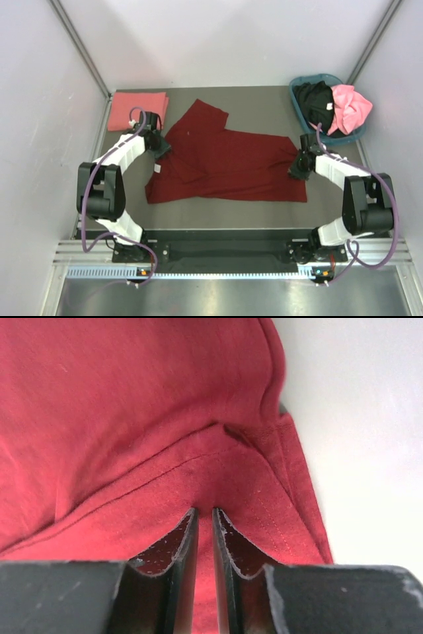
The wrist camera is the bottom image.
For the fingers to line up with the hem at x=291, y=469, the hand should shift 4.3 centimeters to the right.
